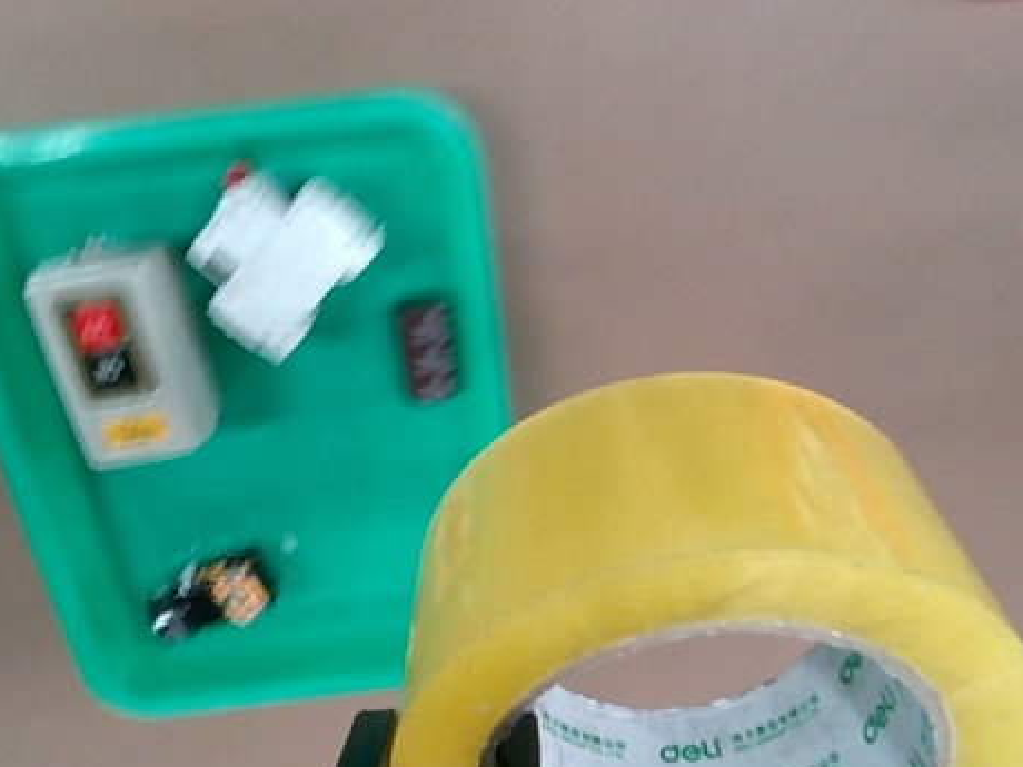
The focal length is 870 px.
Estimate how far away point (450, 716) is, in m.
0.131
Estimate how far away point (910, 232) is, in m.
0.448
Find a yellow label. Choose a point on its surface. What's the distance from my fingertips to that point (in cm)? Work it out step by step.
Where the fingertips would meet: pixel (446, 760), depth ≈ 16.4 cm
Yellow label: pixel (145, 430), depth ≈ 41.7 cm
Ahead = object depth - fingertip depth = 41.7 - 16.4 = 25.3 cm
Right of the fingertips ≈ -16.2 cm
Down from the fingertips ≈ -6.4 cm
Straight-line distance = √(ahead² + right² + down²) = √(25.3² + (-16.2)² + (-6.4)²) = 30.7 cm
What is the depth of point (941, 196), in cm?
44.1
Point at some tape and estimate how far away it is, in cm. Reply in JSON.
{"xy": [688, 503], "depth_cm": 12.1}
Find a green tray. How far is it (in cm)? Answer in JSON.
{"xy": [323, 470], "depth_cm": 48.6}
